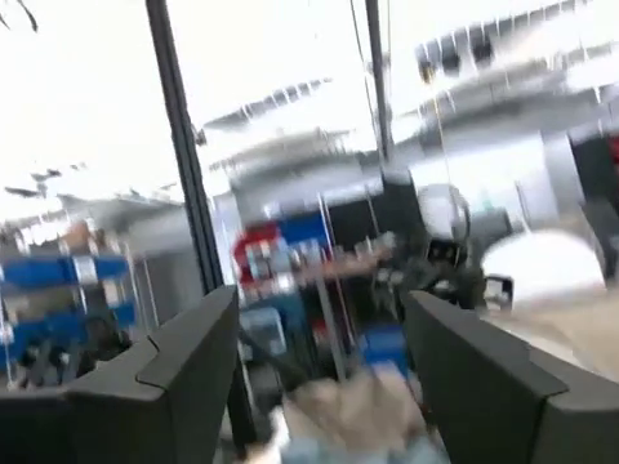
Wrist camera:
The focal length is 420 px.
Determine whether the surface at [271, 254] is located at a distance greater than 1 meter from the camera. yes
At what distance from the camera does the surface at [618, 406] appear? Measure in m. 0.051 meters
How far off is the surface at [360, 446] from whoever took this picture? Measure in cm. 44.3 centimeters
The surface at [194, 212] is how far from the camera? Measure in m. 0.805 meters
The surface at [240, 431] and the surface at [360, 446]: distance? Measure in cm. 40.6 centimeters
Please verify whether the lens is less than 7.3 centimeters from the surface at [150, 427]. yes
